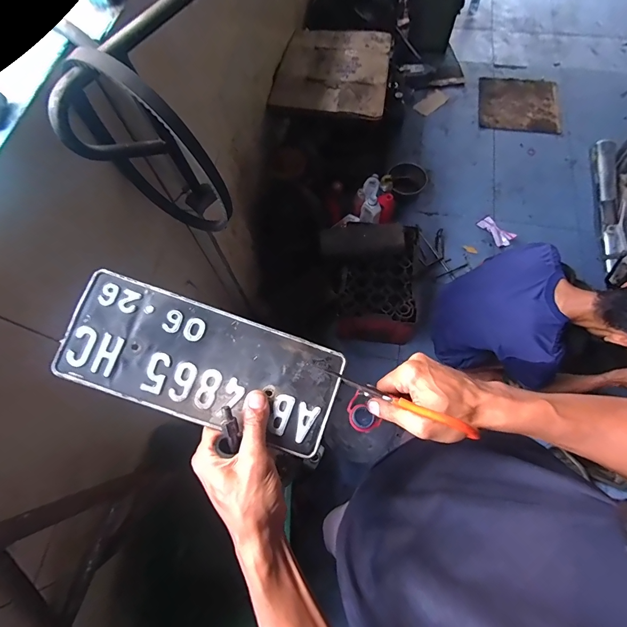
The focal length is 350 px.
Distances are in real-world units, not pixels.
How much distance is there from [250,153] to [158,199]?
68.7 cm

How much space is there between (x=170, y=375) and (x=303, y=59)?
177.2 centimetres

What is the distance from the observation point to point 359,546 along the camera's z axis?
0.475m

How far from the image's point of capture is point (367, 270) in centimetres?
138.7

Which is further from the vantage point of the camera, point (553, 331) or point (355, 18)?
point (355, 18)

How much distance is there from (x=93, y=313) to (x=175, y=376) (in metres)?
0.101

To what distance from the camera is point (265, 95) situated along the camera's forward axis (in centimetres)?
147.1

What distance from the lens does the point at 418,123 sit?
2108mm

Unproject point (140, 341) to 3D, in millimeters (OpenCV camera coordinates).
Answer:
(-172, 28, 352)

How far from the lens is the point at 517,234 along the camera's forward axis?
69.48 inches

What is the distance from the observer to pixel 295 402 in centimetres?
36.0

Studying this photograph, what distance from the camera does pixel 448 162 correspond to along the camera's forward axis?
2021 mm

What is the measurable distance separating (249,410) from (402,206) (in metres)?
1.701

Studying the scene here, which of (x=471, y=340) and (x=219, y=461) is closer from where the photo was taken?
(x=219, y=461)

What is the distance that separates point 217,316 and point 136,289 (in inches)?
3.34

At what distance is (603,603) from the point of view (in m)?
0.190

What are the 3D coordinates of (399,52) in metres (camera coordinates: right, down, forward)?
(0.549, -1.675, 2.266)

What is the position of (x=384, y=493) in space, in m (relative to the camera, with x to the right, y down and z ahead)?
(0.100, 0.254, 0.497)

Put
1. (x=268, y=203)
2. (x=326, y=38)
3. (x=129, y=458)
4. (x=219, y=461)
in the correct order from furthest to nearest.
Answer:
1. (x=326, y=38)
2. (x=268, y=203)
3. (x=129, y=458)
4. (x=219, y=461)

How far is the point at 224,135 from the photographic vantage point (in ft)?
3.770

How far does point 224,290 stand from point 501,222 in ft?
4.821

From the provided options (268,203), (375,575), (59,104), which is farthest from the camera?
(268,203)

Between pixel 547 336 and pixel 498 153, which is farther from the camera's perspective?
pixel 498 153
